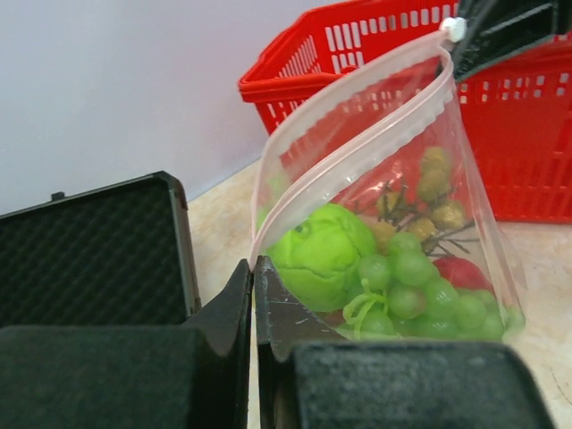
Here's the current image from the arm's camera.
far object point (472, 32) vs point (547, 169) = point (547, 169)
estimated depth of point (499, 200) (millimetres) = 498
point (4, 201) to point (134, 283) depth separation (millimetres) = 112
camera proximity point (490, 24) vs point (49, 228) = point (490, 24)
3D dist point (490, 24) to point (499, 200) (millimetres) = 286
